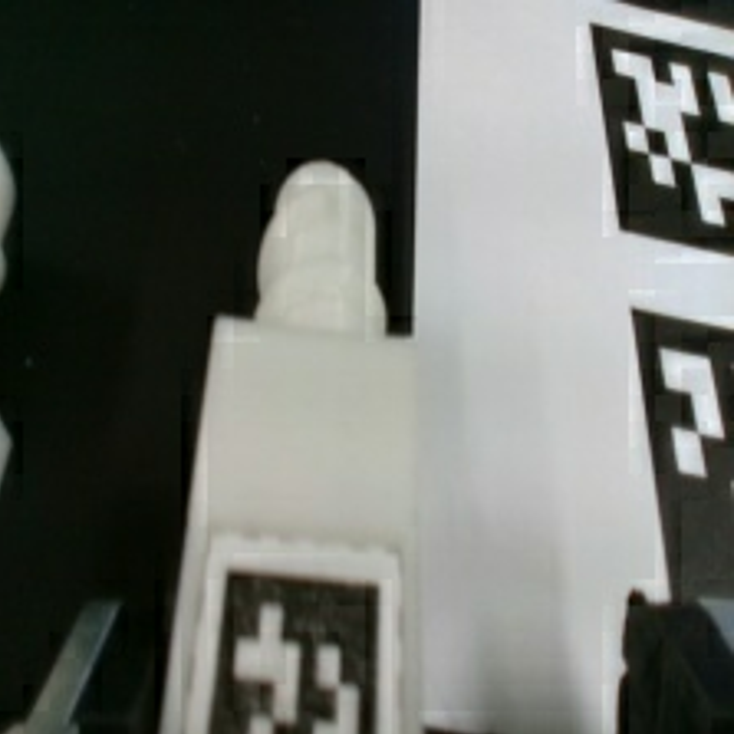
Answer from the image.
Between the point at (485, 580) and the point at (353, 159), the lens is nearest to the point at (485, 580).
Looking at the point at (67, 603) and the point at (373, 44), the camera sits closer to the point at (67, 603).
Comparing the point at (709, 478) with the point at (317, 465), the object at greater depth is the point at (709, 478).
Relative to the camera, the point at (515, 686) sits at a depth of 96 mm.
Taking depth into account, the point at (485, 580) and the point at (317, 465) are 43 mm apart.
